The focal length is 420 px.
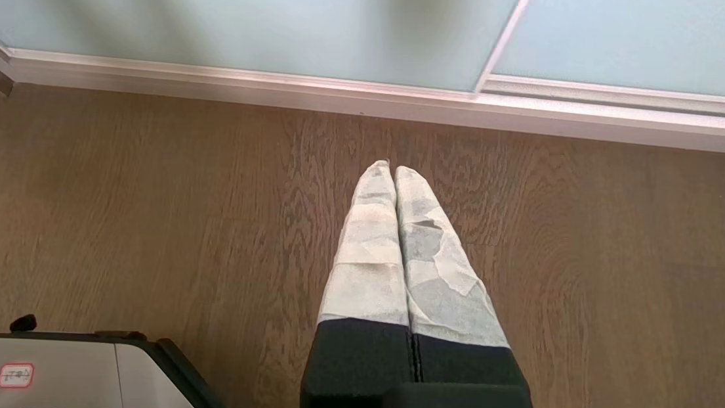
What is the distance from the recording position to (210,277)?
730 mm

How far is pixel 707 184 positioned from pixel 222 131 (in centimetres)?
96.1

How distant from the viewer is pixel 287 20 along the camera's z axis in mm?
622

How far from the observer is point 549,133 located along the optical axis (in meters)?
0.837

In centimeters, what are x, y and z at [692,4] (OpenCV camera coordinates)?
(41.4, -25.0, 53.2)

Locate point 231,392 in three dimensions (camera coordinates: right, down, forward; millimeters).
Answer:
(-214, 306, 679)

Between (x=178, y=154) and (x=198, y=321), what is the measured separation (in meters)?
0.314

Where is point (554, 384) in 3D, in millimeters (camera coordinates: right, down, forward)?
(326, 307, 720)

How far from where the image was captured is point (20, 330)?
660 millimetres

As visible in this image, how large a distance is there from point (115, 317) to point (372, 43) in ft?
2.040

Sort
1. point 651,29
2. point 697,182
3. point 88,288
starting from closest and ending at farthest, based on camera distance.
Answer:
1. point 651,29
2. point 88,288
3. point 697,182

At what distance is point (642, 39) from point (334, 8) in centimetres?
43.5

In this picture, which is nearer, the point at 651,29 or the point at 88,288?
the point at 651,29

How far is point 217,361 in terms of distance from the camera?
69.2 centimetres

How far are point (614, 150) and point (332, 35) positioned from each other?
601 mm

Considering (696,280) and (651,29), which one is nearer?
(651,29)

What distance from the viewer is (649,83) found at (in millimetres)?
682

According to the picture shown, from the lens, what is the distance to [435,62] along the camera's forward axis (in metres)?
0.684

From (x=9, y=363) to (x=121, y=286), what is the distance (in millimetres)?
294

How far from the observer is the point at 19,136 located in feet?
2.575

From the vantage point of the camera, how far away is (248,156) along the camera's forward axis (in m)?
0.801

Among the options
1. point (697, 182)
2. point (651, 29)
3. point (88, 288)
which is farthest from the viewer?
point (697, 182)

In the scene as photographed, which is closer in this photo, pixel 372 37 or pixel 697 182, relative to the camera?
pixel 372 37
